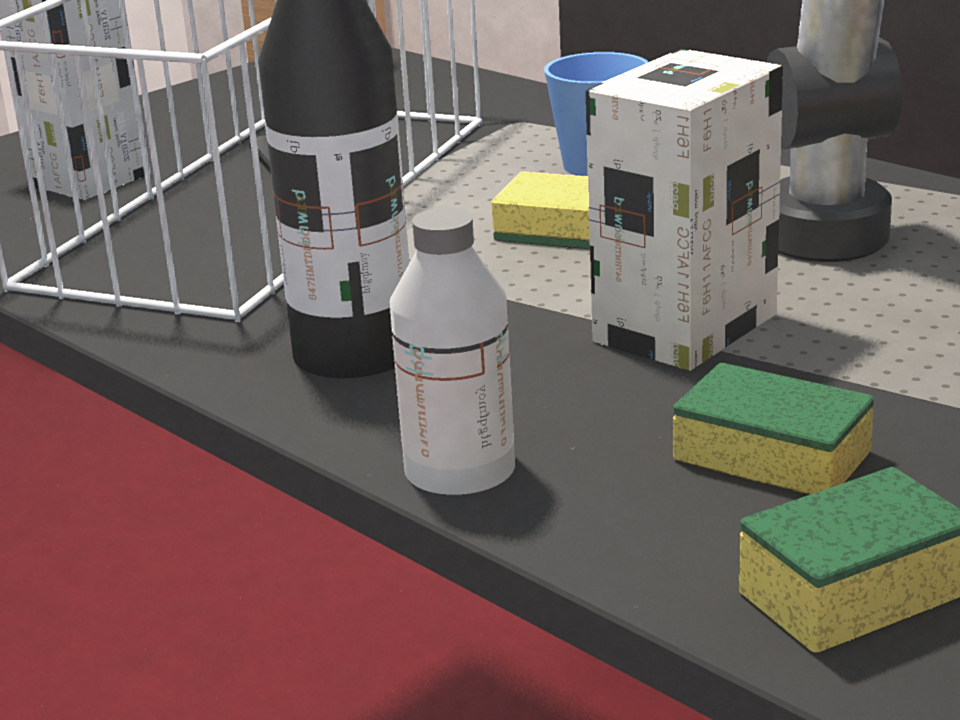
The bottle located at [452, 361] — depth (inches)?
=> Depth: 32.4 inches.
Which one is closer to the lens, the box located at [684, 204] or the spot at [547, 590], in this image?
=> It looks like the spot at [547, 590] is nearer.
Which one's nearer, the sponge located at [851, 558] or the spot at [780, 40]?
=> Going with the sponge located at [851, 558].
What's the camera's distance to the spot at [110, 297] (inches)?
=> Estimated at 43.2 inches.
In this picture, how far from the camera is the spot at [903, 72] (inches)?
=> Approximately 63.8 inches.
What's the camera's distance to the spot at [799, 54] (inches)?
=> About 41.8 inches from the camera.
